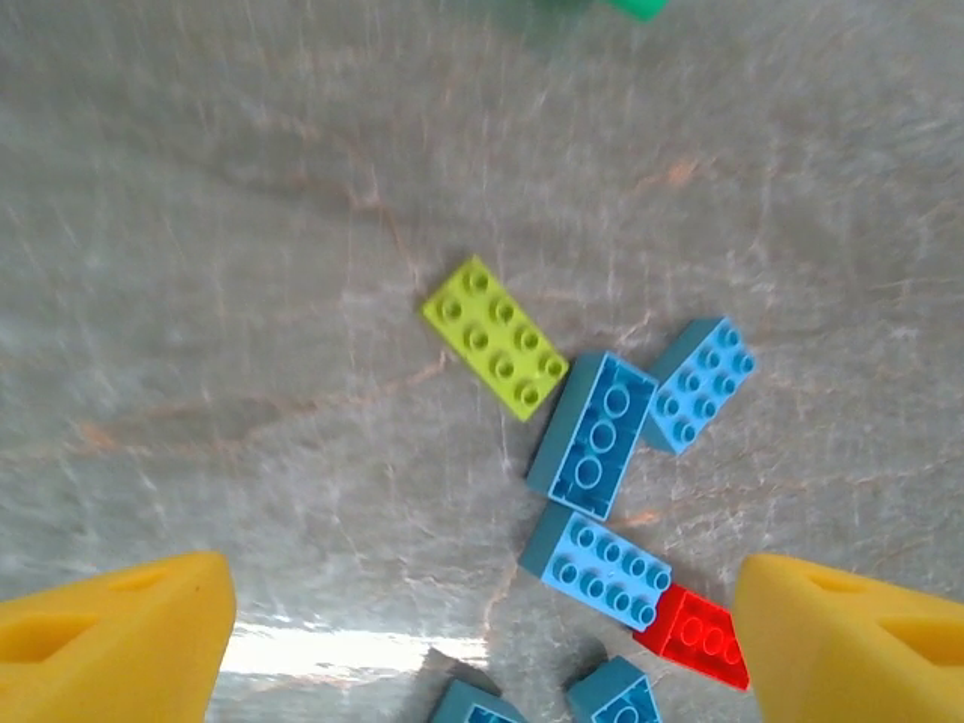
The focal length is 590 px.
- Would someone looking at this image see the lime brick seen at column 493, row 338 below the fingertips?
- no
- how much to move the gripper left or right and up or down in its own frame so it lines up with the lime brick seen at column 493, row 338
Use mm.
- 4 mm right / 22 mm down
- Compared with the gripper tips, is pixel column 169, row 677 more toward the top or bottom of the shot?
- bottom
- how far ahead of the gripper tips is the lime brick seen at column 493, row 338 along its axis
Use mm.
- about 149 mm
